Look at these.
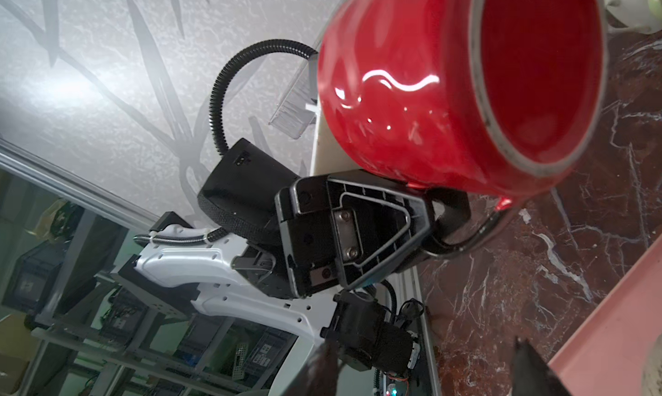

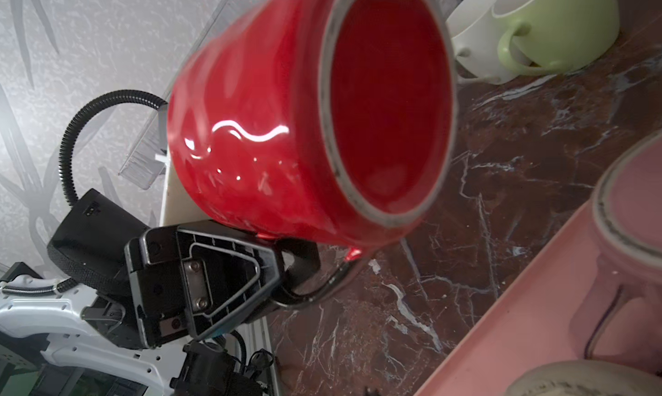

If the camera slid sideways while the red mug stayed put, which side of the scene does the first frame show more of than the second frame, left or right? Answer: Left.
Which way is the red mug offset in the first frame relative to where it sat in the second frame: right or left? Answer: Right.
